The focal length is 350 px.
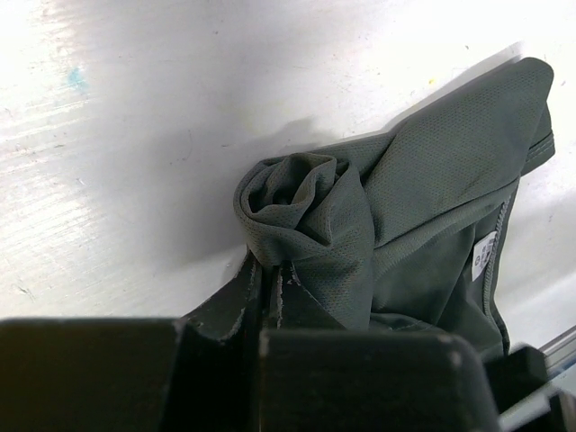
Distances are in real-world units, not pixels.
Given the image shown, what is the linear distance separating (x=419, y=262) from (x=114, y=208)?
0.17 meters

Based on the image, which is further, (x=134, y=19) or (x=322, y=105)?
(x=322, y=105)

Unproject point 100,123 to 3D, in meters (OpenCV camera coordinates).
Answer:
(-0.063, -0.032, 0.118)

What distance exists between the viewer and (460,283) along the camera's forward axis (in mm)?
235

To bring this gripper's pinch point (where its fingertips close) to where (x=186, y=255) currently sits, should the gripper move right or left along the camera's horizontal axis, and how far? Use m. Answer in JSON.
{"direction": "left", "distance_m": 0.038}

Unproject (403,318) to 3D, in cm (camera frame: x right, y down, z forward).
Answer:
(7.5, 6.4, 22.4)

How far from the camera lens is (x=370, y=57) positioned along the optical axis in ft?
0.48

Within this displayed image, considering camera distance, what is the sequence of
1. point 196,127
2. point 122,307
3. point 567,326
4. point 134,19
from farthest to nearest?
1. point 567,326
2. point 122,307
3. point 196,127
4. point 134,19

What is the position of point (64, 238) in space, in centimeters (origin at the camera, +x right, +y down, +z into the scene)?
(-8.3, 0.7, 13.0)

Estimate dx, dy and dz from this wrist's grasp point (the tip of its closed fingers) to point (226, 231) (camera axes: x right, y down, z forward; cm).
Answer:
(-2.1, -1.2, 0.7)

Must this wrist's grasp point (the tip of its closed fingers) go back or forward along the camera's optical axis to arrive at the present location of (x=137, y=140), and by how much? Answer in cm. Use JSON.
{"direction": "back", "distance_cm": 2.4}

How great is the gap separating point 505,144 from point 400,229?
7.0cm

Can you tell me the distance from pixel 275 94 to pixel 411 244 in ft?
0.34

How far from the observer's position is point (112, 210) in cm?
13.2

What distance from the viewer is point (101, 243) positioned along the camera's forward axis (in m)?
0.14

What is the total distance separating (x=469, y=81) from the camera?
17.1 centimetres

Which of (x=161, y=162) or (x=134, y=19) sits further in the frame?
(x=161, y=162)

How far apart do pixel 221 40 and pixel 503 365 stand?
7.69 inches

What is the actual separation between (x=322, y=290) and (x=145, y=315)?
0.08 m

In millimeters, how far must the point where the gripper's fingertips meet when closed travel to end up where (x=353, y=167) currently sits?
54

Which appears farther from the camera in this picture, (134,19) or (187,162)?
(187,162)

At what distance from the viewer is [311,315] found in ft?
0.27

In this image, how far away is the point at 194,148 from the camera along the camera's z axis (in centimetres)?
13.4

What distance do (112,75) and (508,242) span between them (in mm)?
264

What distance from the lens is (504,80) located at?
0.17 meters

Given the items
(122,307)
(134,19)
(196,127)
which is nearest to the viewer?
(134,19)

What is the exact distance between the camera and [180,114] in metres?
0.13
